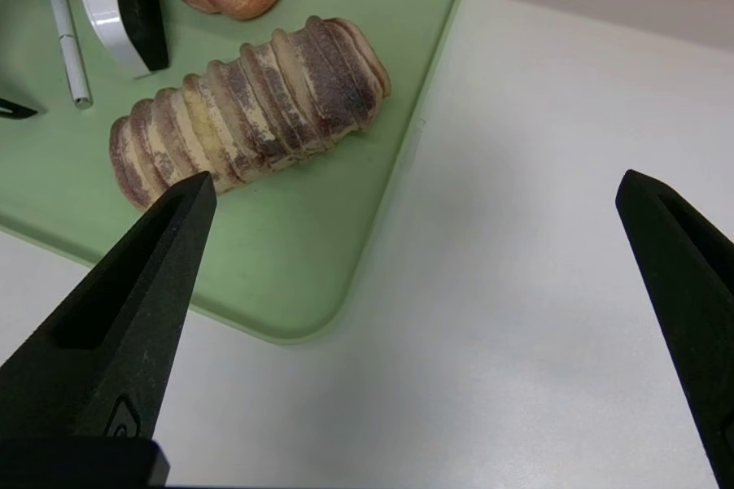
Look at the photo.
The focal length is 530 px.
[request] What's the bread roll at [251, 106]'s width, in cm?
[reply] Approximately 6.3 cm.
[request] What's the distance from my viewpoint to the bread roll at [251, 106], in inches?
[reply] Approximately 10.3 in.
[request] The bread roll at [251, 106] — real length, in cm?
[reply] Approximately 15.1 cm.
